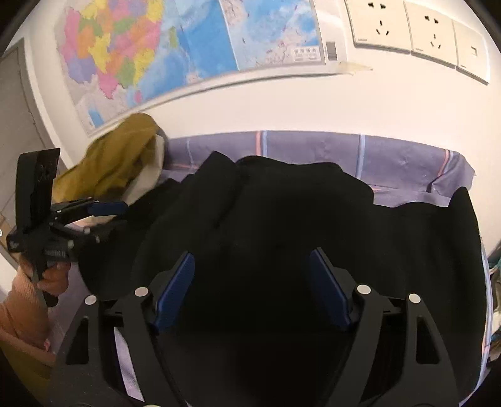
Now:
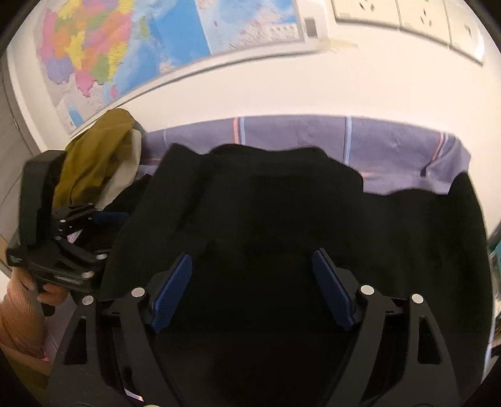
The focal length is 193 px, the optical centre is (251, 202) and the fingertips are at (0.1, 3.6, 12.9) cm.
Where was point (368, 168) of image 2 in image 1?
[378, 183]
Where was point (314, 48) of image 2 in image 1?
[334, 70]
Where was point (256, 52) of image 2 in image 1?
[281, 71]
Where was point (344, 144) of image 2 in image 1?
[357, 161]
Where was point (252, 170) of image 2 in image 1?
[271, 181]
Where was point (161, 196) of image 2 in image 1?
[194, 199]
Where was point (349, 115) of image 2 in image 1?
[363, 134]
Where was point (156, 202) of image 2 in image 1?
[189, 204]
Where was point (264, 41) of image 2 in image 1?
[288, 61]
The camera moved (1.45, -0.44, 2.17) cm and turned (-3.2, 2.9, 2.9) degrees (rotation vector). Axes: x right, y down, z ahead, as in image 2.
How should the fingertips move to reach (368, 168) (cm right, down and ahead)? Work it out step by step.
Same point in image 1: (378, 183)
Lens distortion: too large to triangulate
Estimated depth ≈ 24.4 cm
Right of the camera ≈ 17.2 cm
Down from the camera ≈ -5.0 cm
Offset = (right, down, depth) - fingertips = (17.2, -5.0, 24.4) - (0.1, 3.6, 12.9) = (17.1, -8.6, 11.5) cm
If I closed now, would that point be between the fingertips? no
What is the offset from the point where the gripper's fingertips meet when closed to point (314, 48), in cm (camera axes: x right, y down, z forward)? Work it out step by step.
Same point in image 1: (334, 70)
Lens distortion: too large to triangulate
Estimated depth ≈ 17.2 cm
Right of the camera ≈ 7.9 cm
Down from the camera ≈ -19.2 cm
Offset = (right, down, depth) - fingertips = (7.9, -19.2, 17.2) - (0.1, 3.6, 12.9) = (7.8, -22.8, 4.3) cm
If I closed now, would that point be between the fingertips? no
